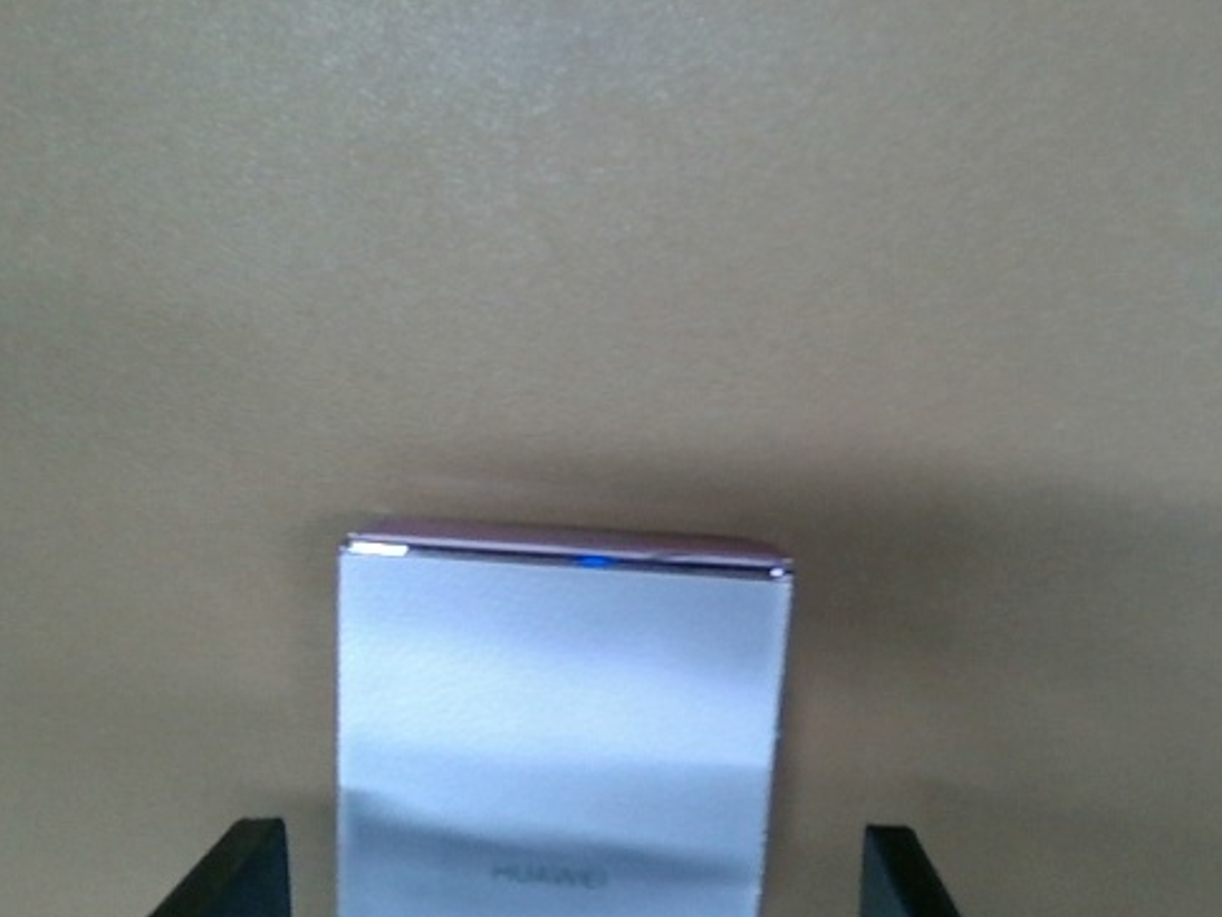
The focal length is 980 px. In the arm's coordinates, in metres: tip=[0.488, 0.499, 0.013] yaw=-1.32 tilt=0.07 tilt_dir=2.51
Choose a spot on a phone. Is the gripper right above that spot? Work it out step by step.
Phone: pixel (561, 769)
Spot straight below the gripper: (585, 849)
Offset right in the picture ≈ -0.005 m
Offset up in the picture ≈ 0.015 m
Picture right, in the arm's axes = (cos(yaw), sin(yaw)) = (cos(-1.32), sin(-1.32)) = (0.248, -0.969)
Picture up, in the arm's axes = (-sin(yaw), cos(yaw)) = (0.969, 0.248)
Move = offset right · picture right + offset up · picture up = -0.005 · (0.248, -0.969) + 0.015 · (0.969, 0.248) = (0.013, 0.009) m
Target = tip + move = (0.488, 0.499) + (0.013, 0.009) = (0.501, 0.508) m
Length of the move = √(0.013² + 0.009²) = 0.016 m
Lined up (within 0.02 m)? 0.016 < 0.02, so yes
